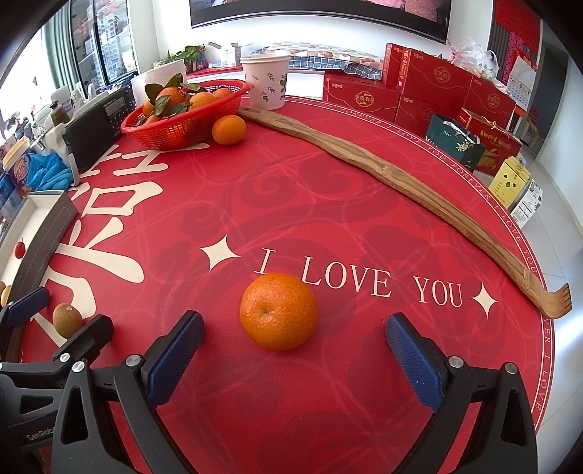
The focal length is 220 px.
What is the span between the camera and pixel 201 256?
0.136 m

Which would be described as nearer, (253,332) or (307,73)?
(253,332)

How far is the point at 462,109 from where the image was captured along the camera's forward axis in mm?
765

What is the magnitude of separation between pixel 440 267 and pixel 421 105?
123.0 cm

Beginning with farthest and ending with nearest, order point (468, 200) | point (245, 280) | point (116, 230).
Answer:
point (468, 200), point (116, 230), point (245, 280)

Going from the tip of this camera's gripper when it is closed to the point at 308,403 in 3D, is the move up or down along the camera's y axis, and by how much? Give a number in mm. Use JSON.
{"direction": "down", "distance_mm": 36}

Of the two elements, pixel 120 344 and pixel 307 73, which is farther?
pixel 307 73

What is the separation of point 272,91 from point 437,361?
0.327m

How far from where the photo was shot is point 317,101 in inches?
11.77

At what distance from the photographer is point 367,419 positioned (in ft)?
0.269

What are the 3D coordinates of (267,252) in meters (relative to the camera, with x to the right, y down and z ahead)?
(-0.016, 0.002, 0.137)

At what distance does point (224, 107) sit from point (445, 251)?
0.244 metres

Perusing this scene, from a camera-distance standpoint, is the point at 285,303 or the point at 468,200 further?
the point at 468,200

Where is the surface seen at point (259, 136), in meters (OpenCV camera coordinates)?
(-0.038, -0.125, 0.224)

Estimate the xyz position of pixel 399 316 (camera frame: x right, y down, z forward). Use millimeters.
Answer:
(53, 33, 100)

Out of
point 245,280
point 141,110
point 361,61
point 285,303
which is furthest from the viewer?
point 361,61

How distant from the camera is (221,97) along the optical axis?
0.711ft

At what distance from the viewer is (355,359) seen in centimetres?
10.1

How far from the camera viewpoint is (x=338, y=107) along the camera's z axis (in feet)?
0.943

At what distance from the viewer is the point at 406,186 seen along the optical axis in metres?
0.166

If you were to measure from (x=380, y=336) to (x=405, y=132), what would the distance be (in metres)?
0.270

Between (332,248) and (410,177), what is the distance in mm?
106

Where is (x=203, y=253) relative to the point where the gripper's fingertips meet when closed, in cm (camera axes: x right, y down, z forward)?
(-5.9, -3.4, 0.7)

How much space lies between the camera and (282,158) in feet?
0.643

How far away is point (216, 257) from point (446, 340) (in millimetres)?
151

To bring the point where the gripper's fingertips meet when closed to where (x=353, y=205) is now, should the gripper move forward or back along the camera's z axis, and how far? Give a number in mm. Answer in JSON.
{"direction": "forward", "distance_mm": 32}

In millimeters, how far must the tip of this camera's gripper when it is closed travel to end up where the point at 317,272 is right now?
26
